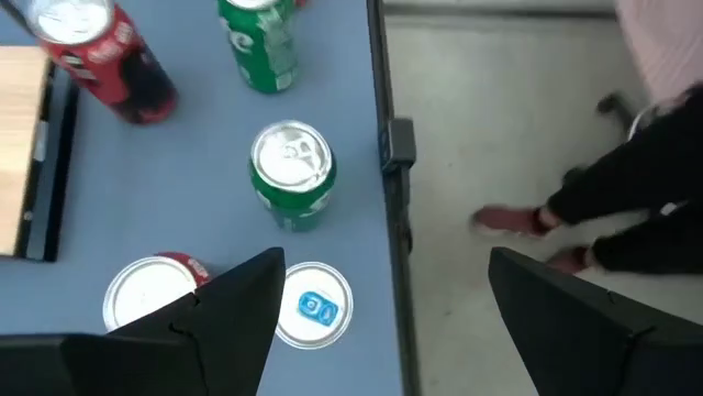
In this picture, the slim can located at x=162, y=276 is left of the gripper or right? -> left
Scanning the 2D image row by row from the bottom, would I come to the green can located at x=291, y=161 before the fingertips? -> Nope
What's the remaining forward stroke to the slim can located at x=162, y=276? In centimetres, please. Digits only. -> 9.8
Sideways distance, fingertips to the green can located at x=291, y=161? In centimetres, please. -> left by 5.4
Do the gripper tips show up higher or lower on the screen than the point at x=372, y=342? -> Higher
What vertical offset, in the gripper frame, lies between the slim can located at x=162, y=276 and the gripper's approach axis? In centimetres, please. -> down by 6.6
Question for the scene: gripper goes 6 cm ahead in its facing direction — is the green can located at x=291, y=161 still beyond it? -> Yep
